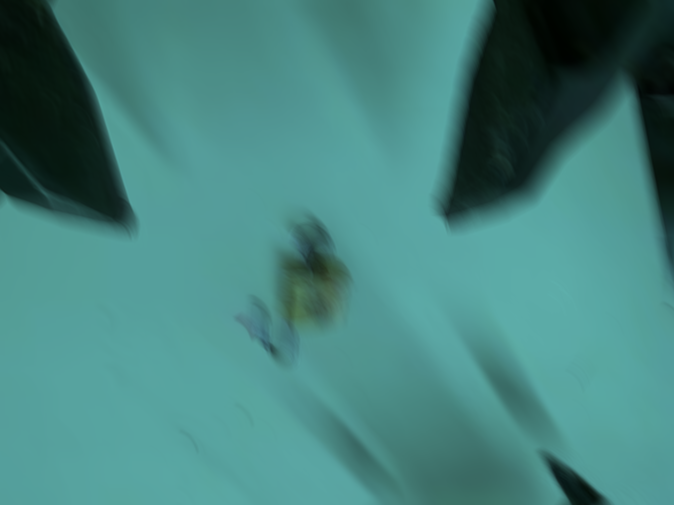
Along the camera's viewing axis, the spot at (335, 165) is 16 cm out.
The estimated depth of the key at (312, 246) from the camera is 17 cm.
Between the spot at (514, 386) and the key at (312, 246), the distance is 12 cm.
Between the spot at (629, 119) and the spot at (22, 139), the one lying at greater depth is the spot at (629, 119).
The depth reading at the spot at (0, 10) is 6 cm.
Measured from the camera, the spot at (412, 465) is 24 cm away.
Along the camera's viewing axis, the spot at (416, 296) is 19 cm out.
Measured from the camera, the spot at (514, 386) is 21 cm away.
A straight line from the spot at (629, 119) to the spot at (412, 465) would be 19 cm long.
